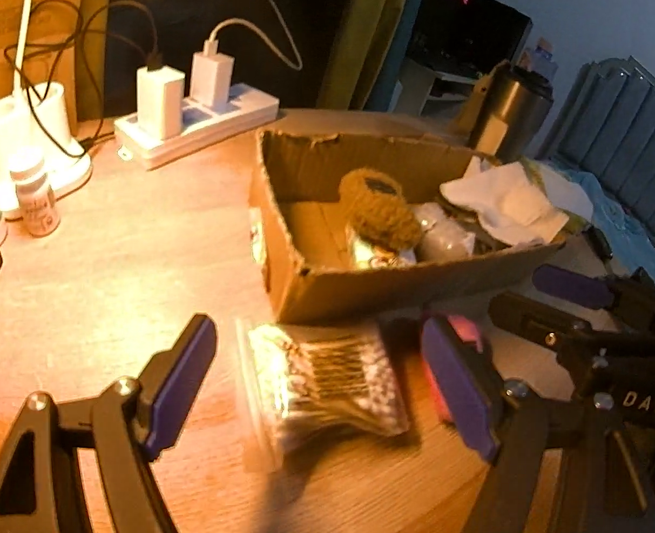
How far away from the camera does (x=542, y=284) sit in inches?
7.41

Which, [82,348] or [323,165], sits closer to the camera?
[82,348]

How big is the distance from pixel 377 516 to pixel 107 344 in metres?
0.178

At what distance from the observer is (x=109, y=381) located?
14.5cm

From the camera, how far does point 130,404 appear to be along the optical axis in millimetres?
69

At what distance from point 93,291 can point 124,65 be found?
1.319ft

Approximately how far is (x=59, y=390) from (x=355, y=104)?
1022mm

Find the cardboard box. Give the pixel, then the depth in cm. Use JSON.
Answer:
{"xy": [406, 284], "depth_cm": 19.0}

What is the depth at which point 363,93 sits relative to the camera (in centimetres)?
91.7

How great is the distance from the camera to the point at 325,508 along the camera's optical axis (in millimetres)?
138

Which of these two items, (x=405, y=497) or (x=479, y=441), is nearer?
(x=479, y=441)

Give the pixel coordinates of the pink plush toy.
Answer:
(465, 328)

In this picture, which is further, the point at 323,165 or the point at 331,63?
the point at 331,63

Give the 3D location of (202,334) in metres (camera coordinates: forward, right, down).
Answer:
(0.102, -0.041, 0.023)

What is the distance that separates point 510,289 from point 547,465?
17.2cm

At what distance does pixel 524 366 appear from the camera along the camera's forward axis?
231mm

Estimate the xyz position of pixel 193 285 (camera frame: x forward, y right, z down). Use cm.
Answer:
(20.3, -8.7, 1.4)

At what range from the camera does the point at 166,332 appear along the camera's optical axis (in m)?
0.177

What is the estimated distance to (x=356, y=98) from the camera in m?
0.928
